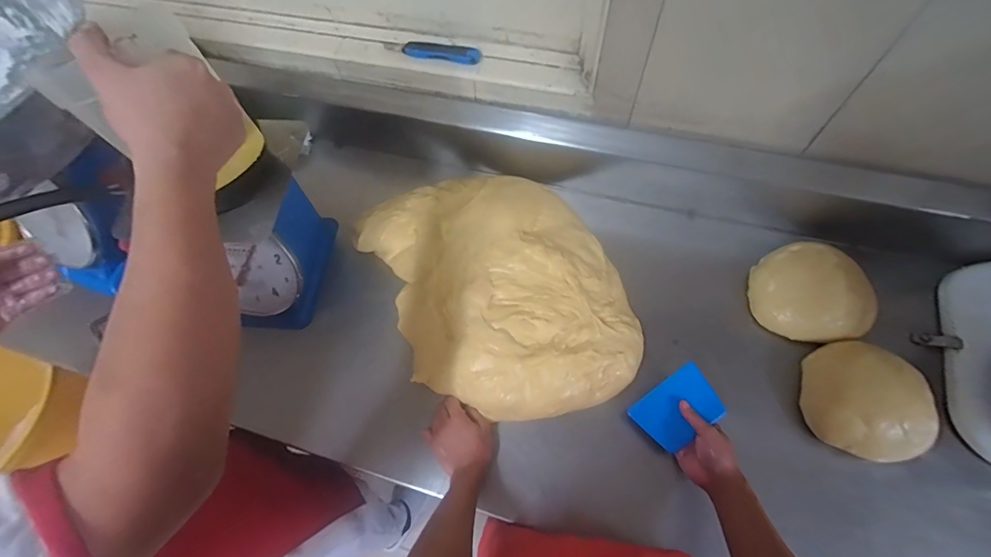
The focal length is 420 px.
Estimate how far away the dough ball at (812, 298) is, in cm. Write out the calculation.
Opposite edges: (746, 296), (876, 296)
Actual size ≈ 22.9 cm
Apparent size = 876 − 746 = 130 px
Distance from the camera = focal length × actual size / apparent size = 420 × 22.9 / 130 = 74.0 cm
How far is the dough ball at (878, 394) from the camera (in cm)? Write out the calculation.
Opposite edges: (799, 401), (935, 401)
Actual size ≈ 21.3 cm
Apparent size = 935 − 799 = 136 px
Distance from the camera = focal length × actual size / apparent size = 420 × 21.3 / 136 = 65.8 cm
